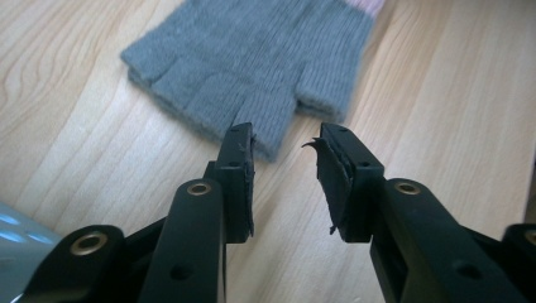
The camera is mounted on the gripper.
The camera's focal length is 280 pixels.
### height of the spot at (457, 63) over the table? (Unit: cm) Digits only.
0.0

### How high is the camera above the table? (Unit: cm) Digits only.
14.0

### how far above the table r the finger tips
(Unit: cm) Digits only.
4.1

